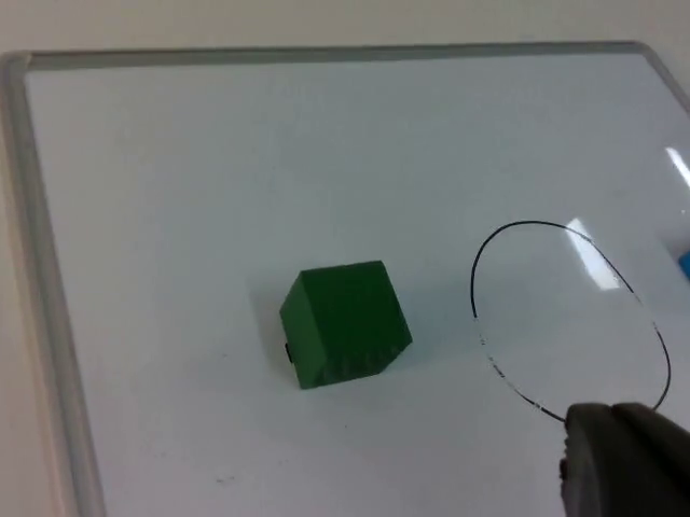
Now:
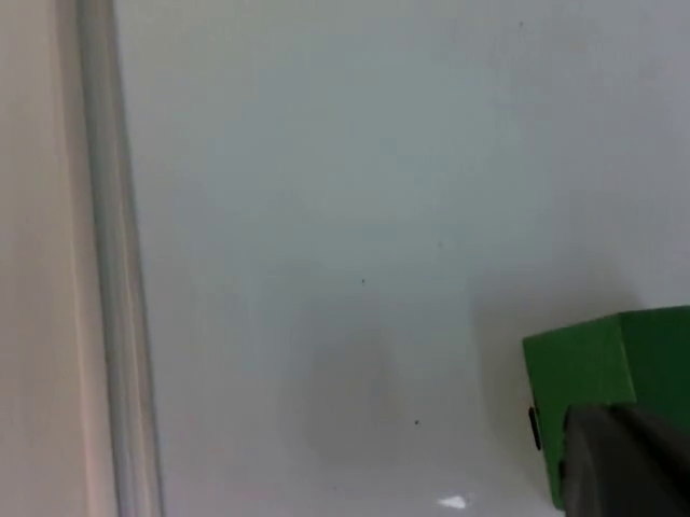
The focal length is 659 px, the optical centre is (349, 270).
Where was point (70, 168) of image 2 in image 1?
[17, 252]
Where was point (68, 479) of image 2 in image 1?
[30, 405]
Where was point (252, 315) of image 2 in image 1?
[128, 316]
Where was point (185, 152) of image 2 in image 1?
[83, 239]
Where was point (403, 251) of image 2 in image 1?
[212, 278]
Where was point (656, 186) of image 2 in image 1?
[350, 237]
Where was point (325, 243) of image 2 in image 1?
[167, 278]
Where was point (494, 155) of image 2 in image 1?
[260, 228]
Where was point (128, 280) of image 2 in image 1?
[55, 304]
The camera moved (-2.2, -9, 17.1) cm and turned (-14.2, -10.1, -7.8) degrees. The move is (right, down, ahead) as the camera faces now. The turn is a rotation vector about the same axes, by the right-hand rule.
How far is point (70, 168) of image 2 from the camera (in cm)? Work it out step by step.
Same point in image 1: (17, 252)
Lens distortion: small
With the camera's turn undone = (17, 252) rotated by (14.2, 10.1, 7.8) degrees = (157, 54)
Parallax in y = 54 - 168 = -114 px
Pixels from centre = 54 - 270 = -216 px
Depth = (focal length · move down - pixels from centre · move ahead) / parallax = (659 · (-9) - (-216) · 17.1) / (-114) = (-5931 - (-3693.6)) / (-114) = -2237.4 / (-114) = 19.6 cm
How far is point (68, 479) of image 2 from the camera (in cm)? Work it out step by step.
Same point in image 1: (30, 405)
Lens distortion: small
With the camera's turn undone = (30, 405) rotated by (14.2, 10.1, 7.8) degrees = (163, 203)
Parallax in y = 203 - 479 = -276 px
Pixels from centre = 203 - 270 = -67 px
Depth = (focal length · move down - pixels from centre · move ahead) / parallax = (659 · (-9) - (-67) · 17.1) / (-276) = (-5931 - (-1145.7)) / (-276) = -4785.3 / (-276) = 17.3 cm
